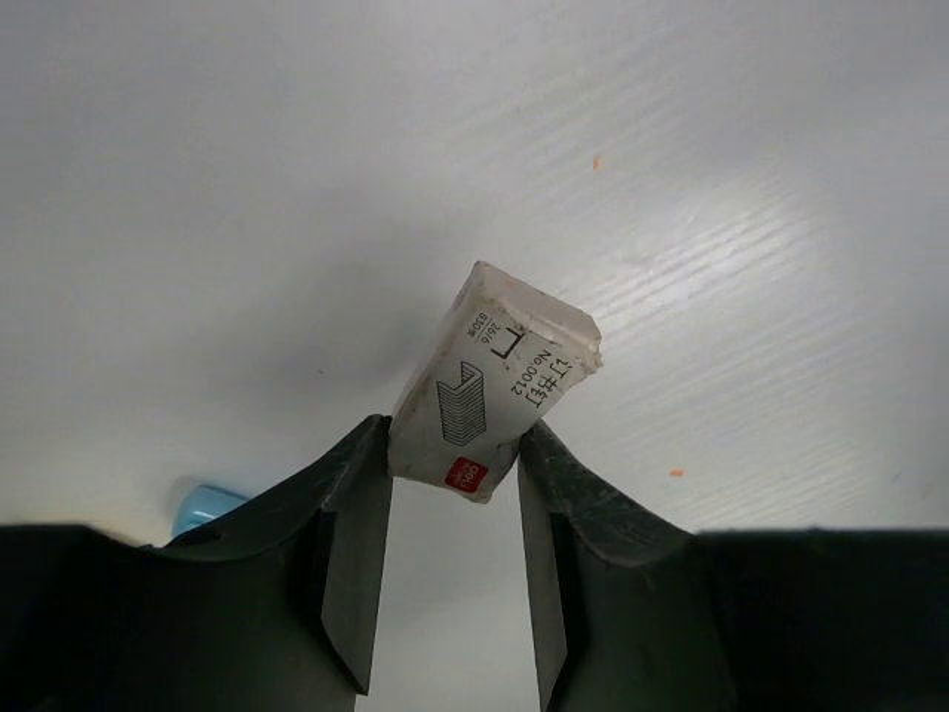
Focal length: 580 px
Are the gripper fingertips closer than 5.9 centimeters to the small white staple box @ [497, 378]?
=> yes
